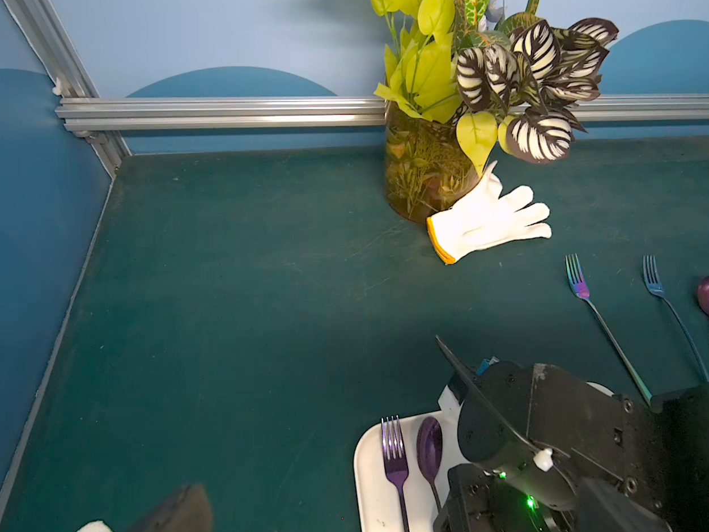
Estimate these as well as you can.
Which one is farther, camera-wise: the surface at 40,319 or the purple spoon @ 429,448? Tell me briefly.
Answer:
The surface at 40,319, it's more distant.
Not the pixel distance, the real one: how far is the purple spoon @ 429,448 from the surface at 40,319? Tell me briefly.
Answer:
That's roughly 0.455 meters.
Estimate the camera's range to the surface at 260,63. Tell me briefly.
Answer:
Its depth is about 0.561 meters.
